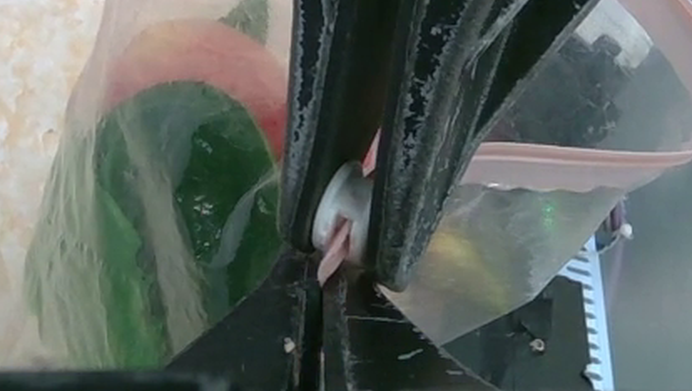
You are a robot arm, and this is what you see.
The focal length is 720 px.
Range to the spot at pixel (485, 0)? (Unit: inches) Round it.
4 inches
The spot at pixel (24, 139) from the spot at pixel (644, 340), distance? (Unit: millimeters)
423 millimeters
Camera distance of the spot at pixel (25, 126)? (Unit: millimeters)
451 millimeters
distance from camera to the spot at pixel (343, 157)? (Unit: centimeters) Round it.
11 centimeters
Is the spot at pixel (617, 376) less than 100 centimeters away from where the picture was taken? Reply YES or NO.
YES
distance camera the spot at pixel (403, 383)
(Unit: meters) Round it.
0.08 meters
